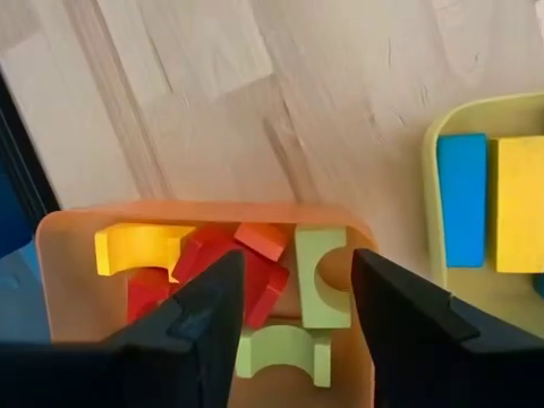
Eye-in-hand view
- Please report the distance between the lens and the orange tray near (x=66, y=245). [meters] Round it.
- The depth is 0.22 m.
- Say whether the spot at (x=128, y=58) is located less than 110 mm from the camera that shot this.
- No.
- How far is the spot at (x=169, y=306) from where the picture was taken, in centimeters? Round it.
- Depth: 7 cm.
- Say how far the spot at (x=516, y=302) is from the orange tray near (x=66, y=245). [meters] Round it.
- Best guess: 0.27 m.
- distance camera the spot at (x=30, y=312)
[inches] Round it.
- Somewhere near 51 in.
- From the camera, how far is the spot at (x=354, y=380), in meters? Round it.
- Close to 0.22 m.
